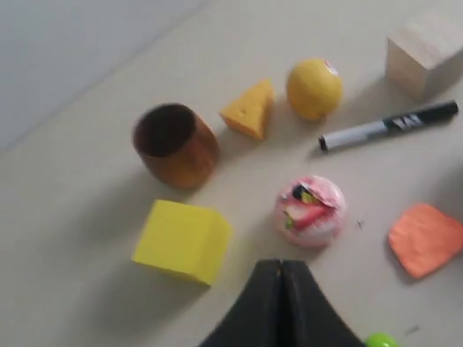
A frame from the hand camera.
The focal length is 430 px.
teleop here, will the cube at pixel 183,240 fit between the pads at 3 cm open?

No.

